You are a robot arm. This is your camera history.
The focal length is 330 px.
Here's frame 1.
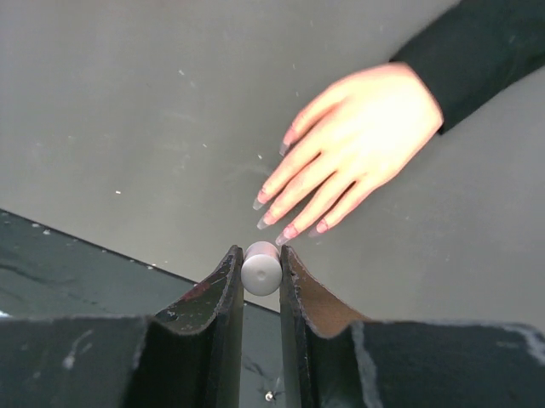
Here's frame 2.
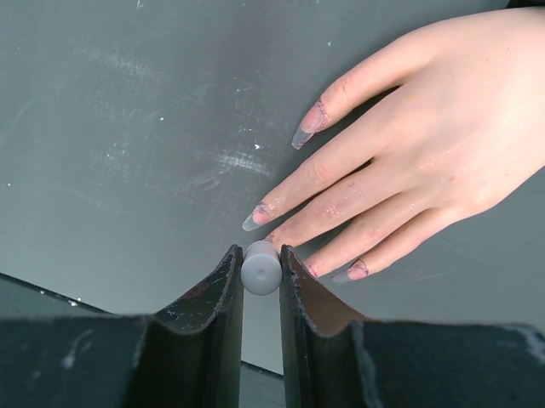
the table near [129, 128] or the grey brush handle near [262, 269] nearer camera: the grey brush handle
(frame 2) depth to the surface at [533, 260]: 185 mm
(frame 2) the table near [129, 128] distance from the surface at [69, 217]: 69 mm
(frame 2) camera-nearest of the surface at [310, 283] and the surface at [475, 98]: the surface at [310, 283]
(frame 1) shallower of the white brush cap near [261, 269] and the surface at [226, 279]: the surface at [226, 279]
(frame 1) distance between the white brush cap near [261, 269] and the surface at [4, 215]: 393 mm
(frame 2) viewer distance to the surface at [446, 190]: 145 mm
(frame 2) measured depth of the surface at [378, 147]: 146 mm
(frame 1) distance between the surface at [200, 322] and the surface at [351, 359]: 45 mm
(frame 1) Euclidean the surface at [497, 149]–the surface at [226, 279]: 253 mm
